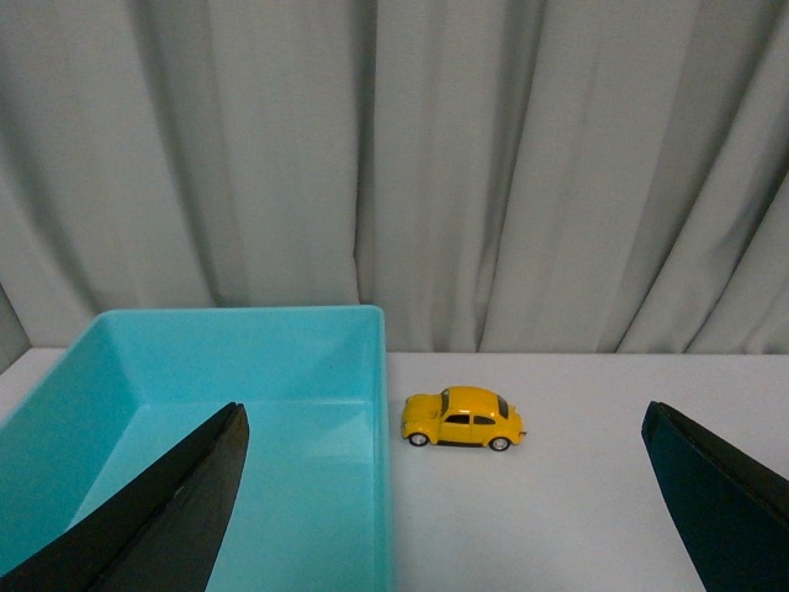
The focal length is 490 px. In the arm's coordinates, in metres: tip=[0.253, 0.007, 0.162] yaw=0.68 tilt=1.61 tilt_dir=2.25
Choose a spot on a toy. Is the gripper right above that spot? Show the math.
Toy: pixel (466, 416)
Where the gripper would land: below the image
Gap right in the image: about 0.056 m
Gap up in the image: about 0.240 m
Image right, in the arm's axes = (cos(yaw), sin(yaw)) = (cos(0.68), sin(0.68)) = (0.778, 0.629)
Image up, in the arm's axes = (-sin(yaw), cos(yaw)) = (-0.629, 0.778)
Move = gap right * image right + gap up * image up = 0.056 * (0.778, 0.629) + 0.240 * (-0.629, 0.778) = (-0.107, 0.222) m
New position = tip + move = (0.253, 0.007) + (-0.107, 0.222) = (0.146, 0.229) m
Distance to move = sqrt((-0.107)^2 + 0.222^2) = 0.246 m
Lined up (within 0.02 m)? 0.246 >= 0.02, so no
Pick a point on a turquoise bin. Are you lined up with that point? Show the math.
Turquoise bin: pixel (146, 375)
Where the gripper would land: below the image
Gap right in the image: about -0.232 m
Gap up in the image: about 0.287 m
Image right, in the arm's axes = (cos(yaw), sin(yaw)) = (cos(0.68), sin(0.68)) = (0.778, 0.629)
Image up, in the arm's axes = (-sin(yaw), cos(yaw)) = (-0.629, 0.778)
Move = gap right * image right + gap up * image up = -0.232 * (0.778, 0.629) + 0.287 * (-0.629, 0.778) = (-0.361, 0.077) m
New position = tip + move = (0.253, 0.007) + (-0.361, 0.077) = (-0.108, 0.084) m
Distance to move = sqrt((-0.361)^2 + 0.077^2) = 0.369 m
Lined up (within 0.02 m)? 0.369 >= 0.02, so no
